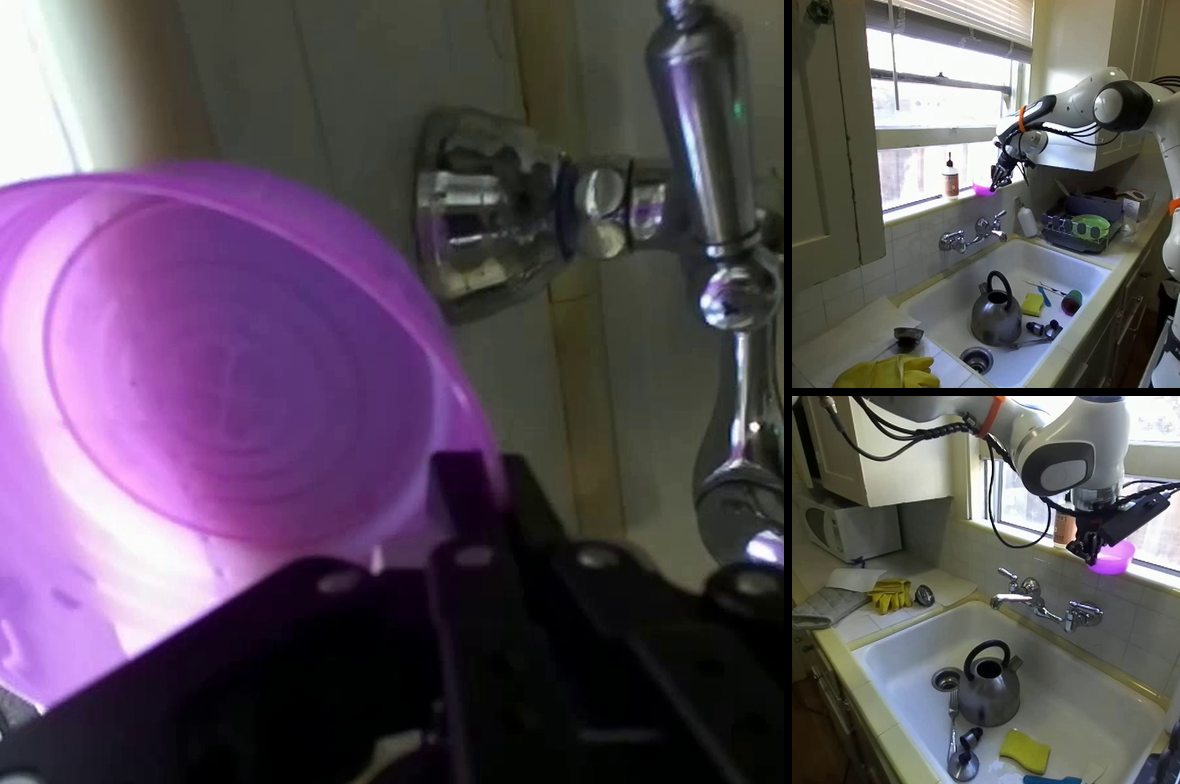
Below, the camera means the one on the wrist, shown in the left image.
The bowl seen at 241,381 appears at a camera distance of 0.19 metres.
Relative to the camera, the spot at 273,121 sits at a depth of 0.22 metres.
By my estimate, the spot at 772,271 is 0.24 metres from the camera.
The spot at 119,427 has a depth from the camera of 0.19 metres.
The camera sees the spot at 256,443 at a depth of 0.19 metres.
